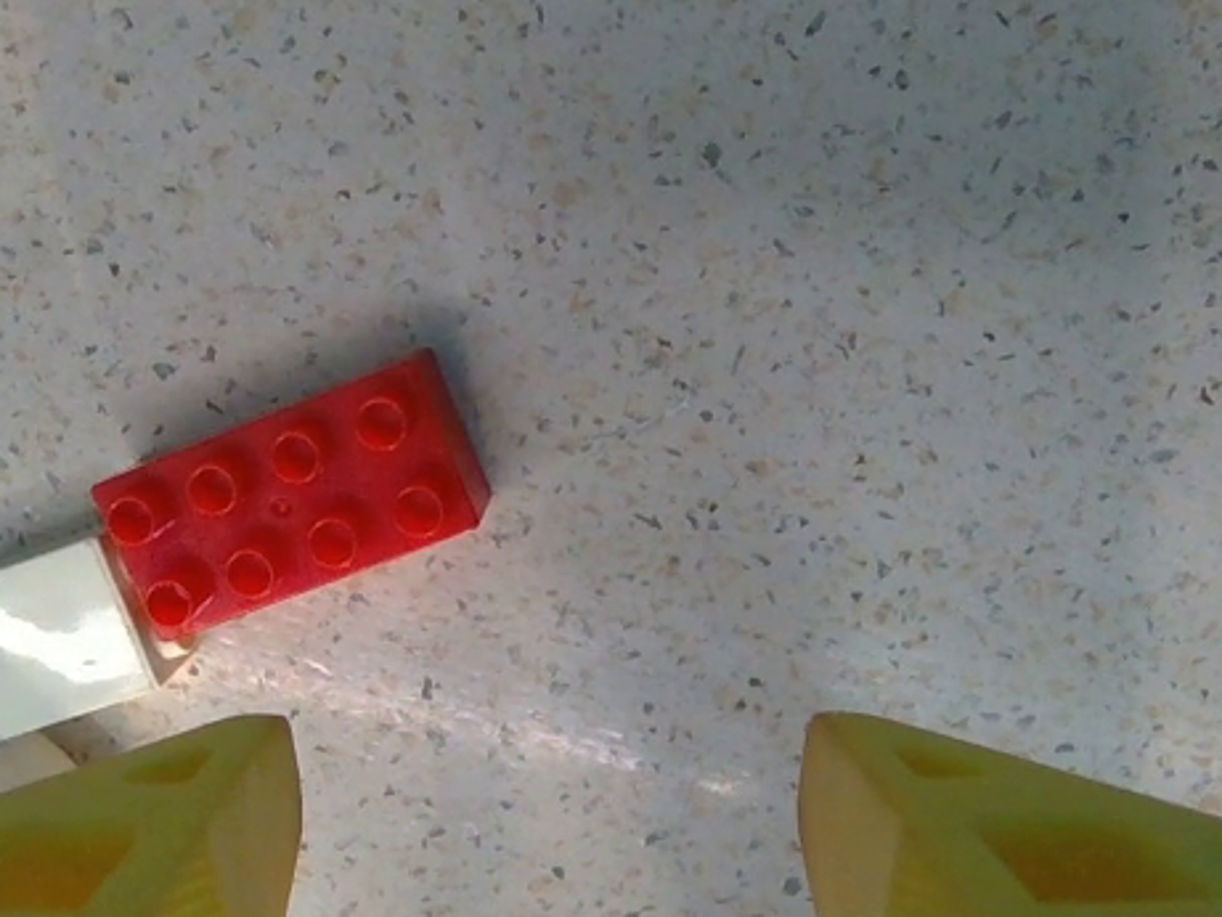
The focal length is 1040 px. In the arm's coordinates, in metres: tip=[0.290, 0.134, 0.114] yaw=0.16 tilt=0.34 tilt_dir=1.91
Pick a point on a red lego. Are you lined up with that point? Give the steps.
Red lego: pixel (295, 491)
Going straight down, the gripper lands at: (578, 497)
Offset right in the picture ≈ -0.049 m
Offset up in the picture ≈ 0.006 m
Picture right, in the arm's axes = (cos(yaw), sin(yaw)) = (cos(0.16), sin(0.16)) = (0.987, 0.159)
Picture up, in the arm's axes = (-sin(yaw), cos(yaw)) = (-0.159, 0.987)
Move = offset right × picture right + offset up × picture up = -0.049 × (0.987, 0.159) + 0.006 × (-0.159, 0.987) = (-0.049, -0.002) m
Target = tip + move = (0.290, 0.134) + (-0.049, -0.002) = (0.241, 0.132) m
Length of the move = √((-0.049)² + (-0.002)²) = 0.049 m
Lined up (within 0.02 m)? 0.049 ≥ 0.02, so no
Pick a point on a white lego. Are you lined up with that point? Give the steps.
White lego: pixel (35, 645)
Going straight down, the gripper lands at: (578, 497)
Offset right in the picture ≈ -0.101 m
Offset up in the picture ≈ -0.025 m
Picture right, in the arm's axes = (cos(yaw), sin(yaw)) = (cos(0.16), sin(0.16)) = (0.987, 0.159)
Picture up, in the arm's axes = (-sin(yaw), cos(yaw)) = (-0.159, 0.987)
Move = offset right × picture right + offset up × picture up = -0.101 × (0.987, 0.159) + (-0.025) × (-0.159, 0.987) = (-0.096, -0.041) m
Target = tip + move = (0.290, 0.134) + (-0.096, -0.041) = (0.194, 0.093) m
Length of the move = √((-0.096)² + (-0.041)²) = 0.104 m
Lined up (within 0.02 m)? 0.104 ≥ 0.02, so no
